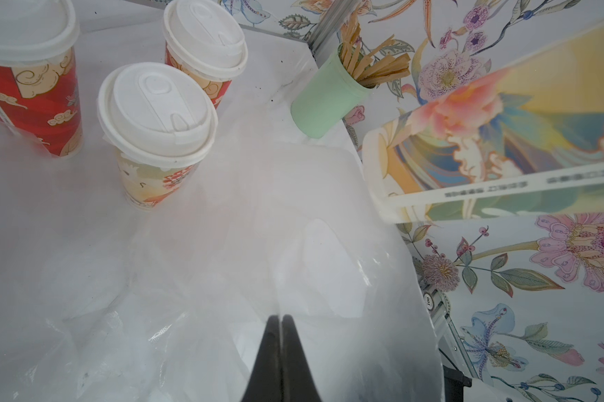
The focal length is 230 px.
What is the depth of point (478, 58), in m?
0.462
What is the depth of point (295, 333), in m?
0.088
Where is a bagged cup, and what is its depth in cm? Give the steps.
Position in the image: (156, 111)
Edge pixels: (114, 146), (213, 107)
Size in pixels = sqrt((213 - 114)^2 + (146 - 107)^2) = 106 px
Actual size: about 8.0 cm
Depth = focal length * actual size / size in pixels = 230 * 8.0 / 106 = 17.4 cm
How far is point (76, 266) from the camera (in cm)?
25.8
